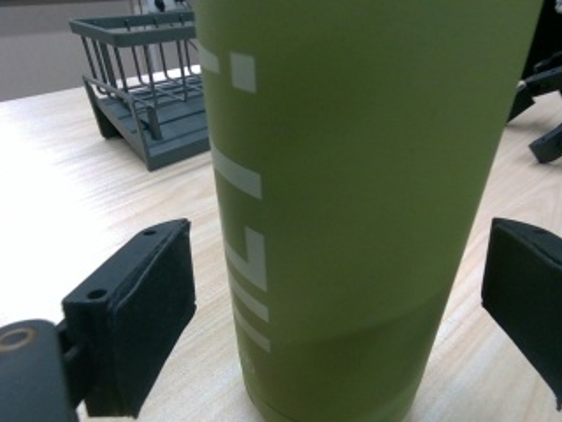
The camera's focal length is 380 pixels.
distance from camera to the spot at pixel [471, 262]?
Answer: 8.6 in
From this vantage point, how far off is the bottle at [350, 192]?
Answer: 2.8 in
How far off is the spot at pixel [367, 169] from whoever took this picture?
Answer: 2.7 in
